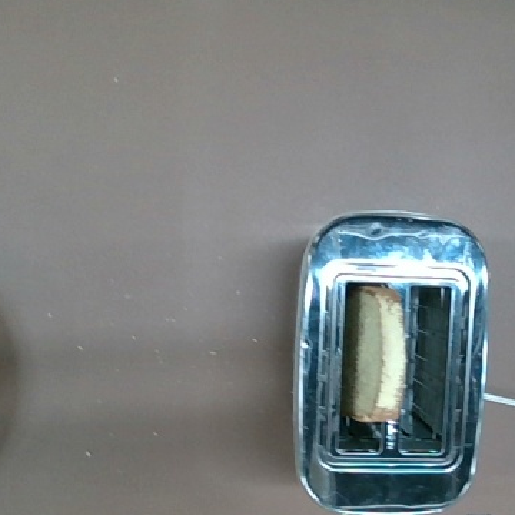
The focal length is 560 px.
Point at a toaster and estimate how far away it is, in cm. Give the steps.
Pixel: (394, 474)
Edge pixels: (294, 364), (486, 368)
Size in pixels = sqrt((486 - 294)^2 + (368 - 364)^2) = 192 px
Real size: about 15.3 cm
Distance = focal length * real size / size in pixels = 560 * 15.3 / 192 = 44.6 cm
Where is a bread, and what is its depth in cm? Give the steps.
Pixel: (376, 355)
Edge pixels: (371, 423), (379, 287)
Size in pixels = sqrt((379 - 371)^2 + (423 - 287)^2) = 136 px
Real size: about 10.8 cm
Distance = focal length * real size / size in pixels = 560 * 10.8 / 136 = 44.5 cm
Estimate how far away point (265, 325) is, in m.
0.602
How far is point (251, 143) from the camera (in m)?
0.587
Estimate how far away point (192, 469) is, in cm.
60.7
